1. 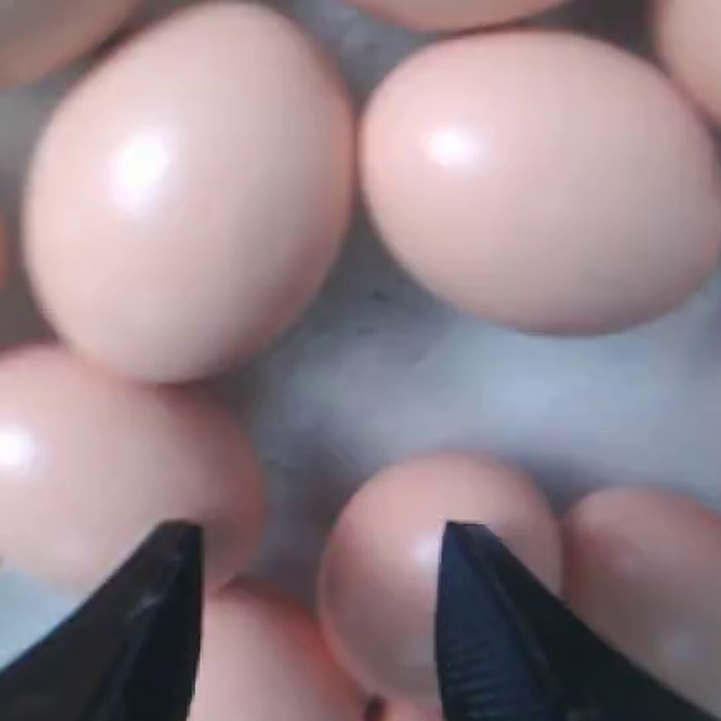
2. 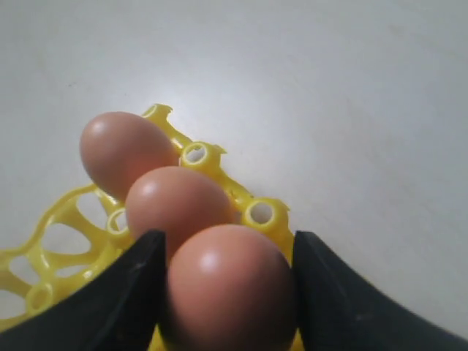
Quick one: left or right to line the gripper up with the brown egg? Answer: left
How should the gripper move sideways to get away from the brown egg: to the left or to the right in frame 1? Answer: left
